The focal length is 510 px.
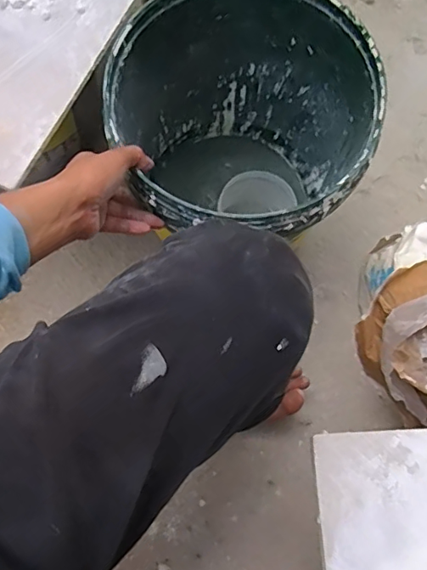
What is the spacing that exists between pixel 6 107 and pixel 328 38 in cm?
39.2

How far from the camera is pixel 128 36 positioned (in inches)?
23.57

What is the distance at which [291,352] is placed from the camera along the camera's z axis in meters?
0.314

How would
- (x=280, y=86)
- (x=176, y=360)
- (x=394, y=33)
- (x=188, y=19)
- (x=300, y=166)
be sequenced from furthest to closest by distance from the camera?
1. (x=394, y=33)
2. (x=300, y=166)
3. (x=280, y=86)
4. (x=188, y=19)
5. (x=176, y=360)

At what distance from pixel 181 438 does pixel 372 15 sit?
3.361 feet

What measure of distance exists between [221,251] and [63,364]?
121 millimetres

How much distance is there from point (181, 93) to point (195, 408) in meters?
0.584

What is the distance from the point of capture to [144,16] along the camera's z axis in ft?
1.988

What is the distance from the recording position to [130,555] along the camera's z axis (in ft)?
2.331

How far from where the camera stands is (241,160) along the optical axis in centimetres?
89.9

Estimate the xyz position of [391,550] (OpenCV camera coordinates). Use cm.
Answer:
(15.3, 22.8, 42.5)

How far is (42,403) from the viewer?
305mm

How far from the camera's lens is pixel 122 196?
1.886ft

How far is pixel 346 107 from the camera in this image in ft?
2.204

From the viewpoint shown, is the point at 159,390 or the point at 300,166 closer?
the point at 159,390

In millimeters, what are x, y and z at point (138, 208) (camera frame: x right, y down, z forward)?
(-85, -85, 576)

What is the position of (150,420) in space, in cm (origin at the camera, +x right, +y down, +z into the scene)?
(-3.8, 8.3, 30.2)

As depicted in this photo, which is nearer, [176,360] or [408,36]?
[176,360]

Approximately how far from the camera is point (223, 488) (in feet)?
2.510

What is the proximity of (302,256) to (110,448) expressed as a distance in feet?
2.071

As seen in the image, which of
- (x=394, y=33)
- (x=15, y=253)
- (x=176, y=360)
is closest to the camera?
(x=176, y=360)

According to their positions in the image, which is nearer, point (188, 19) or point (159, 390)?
point (159, 390)

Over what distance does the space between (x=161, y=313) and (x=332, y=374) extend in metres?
0.560
